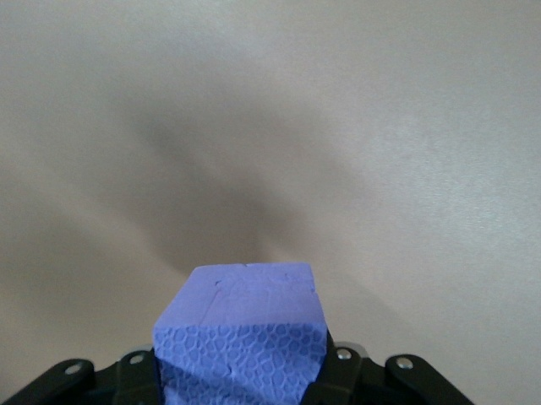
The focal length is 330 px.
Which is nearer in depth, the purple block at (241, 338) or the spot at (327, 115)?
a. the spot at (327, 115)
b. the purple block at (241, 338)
b. the purple block at (241, 338)
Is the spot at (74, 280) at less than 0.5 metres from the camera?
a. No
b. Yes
b. Yes
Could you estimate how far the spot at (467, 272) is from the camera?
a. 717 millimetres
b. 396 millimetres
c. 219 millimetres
c. 219 millimetres
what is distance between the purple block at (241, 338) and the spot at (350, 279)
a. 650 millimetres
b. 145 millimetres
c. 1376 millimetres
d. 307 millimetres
b. 145 millimetres
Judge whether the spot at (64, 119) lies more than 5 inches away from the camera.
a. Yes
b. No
a. Yes
